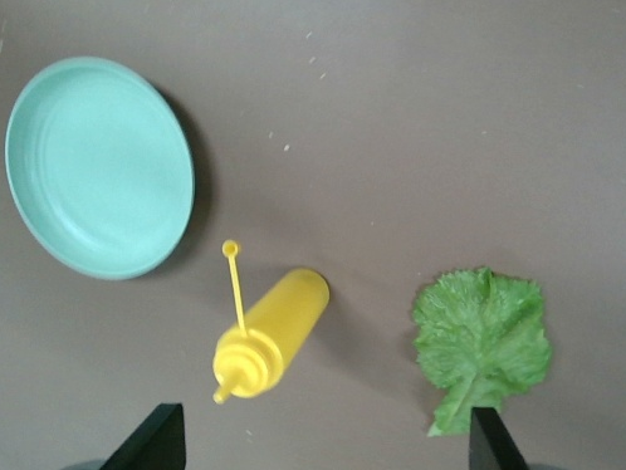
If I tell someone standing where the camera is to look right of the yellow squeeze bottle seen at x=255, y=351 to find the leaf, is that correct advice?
yes

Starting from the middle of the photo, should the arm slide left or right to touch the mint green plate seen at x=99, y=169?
left

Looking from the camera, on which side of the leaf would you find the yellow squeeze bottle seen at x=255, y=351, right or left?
left

